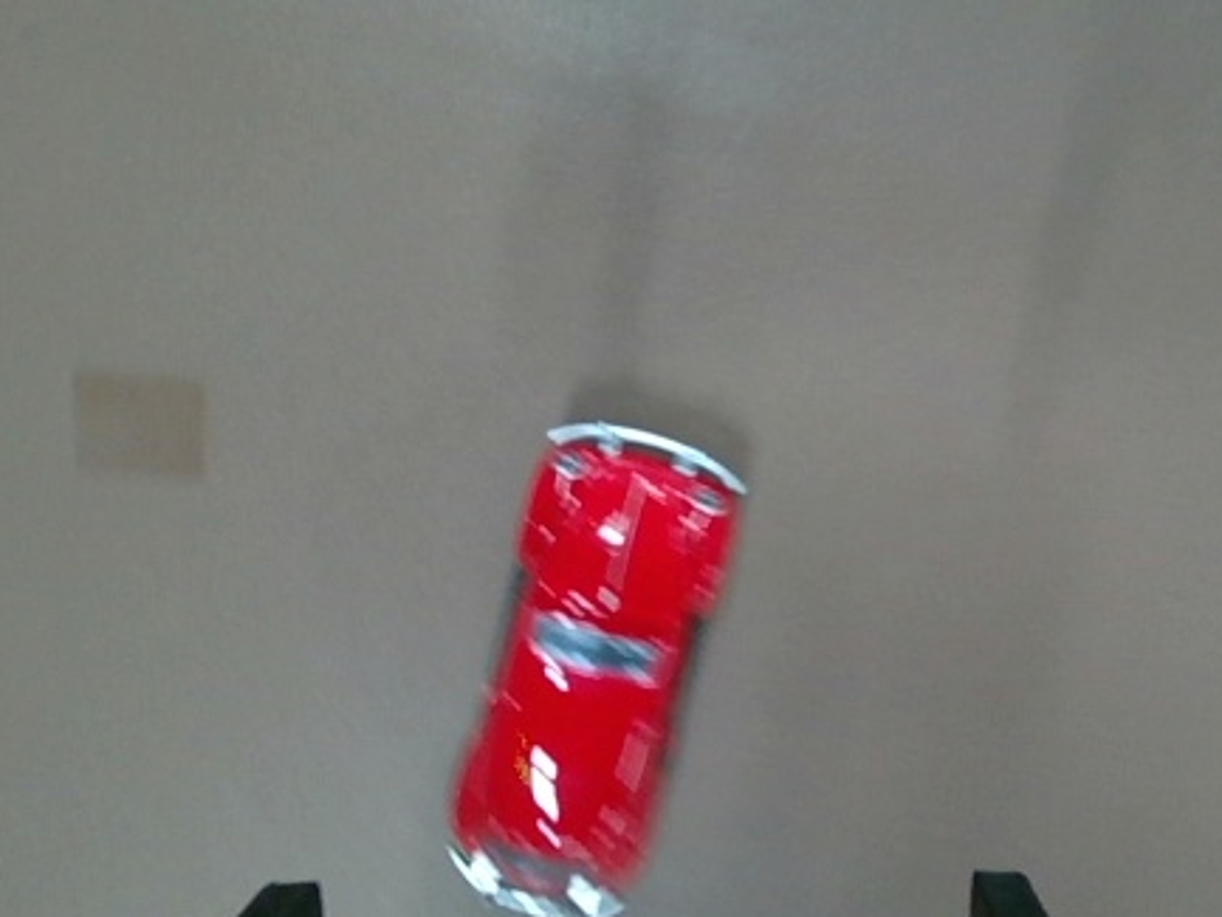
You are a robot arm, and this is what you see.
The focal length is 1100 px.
Set the gripper width for the toy at (x=596, y=675): how wide is it? Reply in plain English. The toy at (x=596, y=675) is approximately 39 millimeters in width.
What is the longest measurement of the toy at (x=596, y=675)? Reply in plain English. Taking its longest dimension, the toy at (x=596, y=675) measures about 111 millimeters.
Say the depth of the toy at (x=596, y=675). Reply in plain English. Looking through the camera, the toy at (x=596, y=675) is about 230 millimeters away.
